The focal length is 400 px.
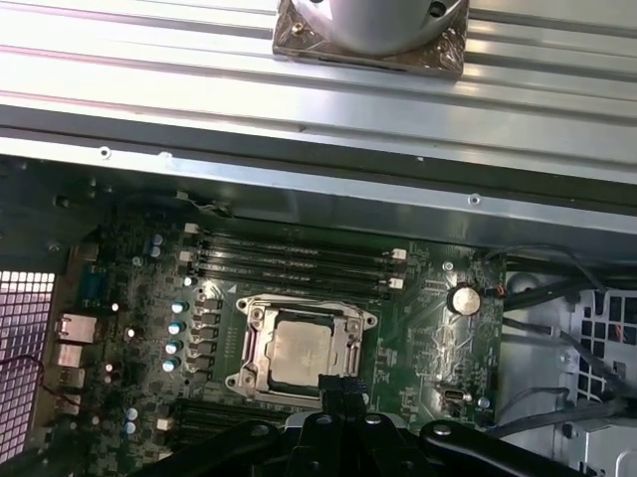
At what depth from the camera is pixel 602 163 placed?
0.327 m

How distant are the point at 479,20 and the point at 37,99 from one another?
1.246 ft

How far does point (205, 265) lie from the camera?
0.952 ft

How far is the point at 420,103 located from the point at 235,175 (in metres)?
0.240

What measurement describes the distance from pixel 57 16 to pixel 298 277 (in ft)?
0.989

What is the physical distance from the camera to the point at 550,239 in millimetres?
237

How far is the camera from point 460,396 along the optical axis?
274mm

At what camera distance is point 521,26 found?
1.110ft

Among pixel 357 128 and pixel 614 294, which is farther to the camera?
pixel 357 128

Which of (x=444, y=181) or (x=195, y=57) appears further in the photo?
(x=195, y=57)

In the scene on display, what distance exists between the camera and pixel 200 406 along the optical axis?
11.07 inches

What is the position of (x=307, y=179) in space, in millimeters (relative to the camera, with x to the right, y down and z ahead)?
(-4, -24, 146)

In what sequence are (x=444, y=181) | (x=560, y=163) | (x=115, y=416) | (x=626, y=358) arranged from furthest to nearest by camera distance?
1. (x=560, y=163)
2. (x=115, y=416)
3. (x=626, y=358)
4. (x=444, y=181)

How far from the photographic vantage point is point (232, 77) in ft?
1.097

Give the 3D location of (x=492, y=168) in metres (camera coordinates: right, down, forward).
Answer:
(0.065, -0.028, 0.146)

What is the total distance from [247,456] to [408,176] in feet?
0.346

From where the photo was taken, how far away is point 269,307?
0.286 metres

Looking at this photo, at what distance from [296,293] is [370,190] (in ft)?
0.525

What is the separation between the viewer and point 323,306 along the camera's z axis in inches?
11.41

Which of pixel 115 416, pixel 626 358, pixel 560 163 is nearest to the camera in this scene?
pixel 626 358

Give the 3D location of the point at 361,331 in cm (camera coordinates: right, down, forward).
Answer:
(3.1, 6.4, 28.5)

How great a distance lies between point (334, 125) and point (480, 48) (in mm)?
144
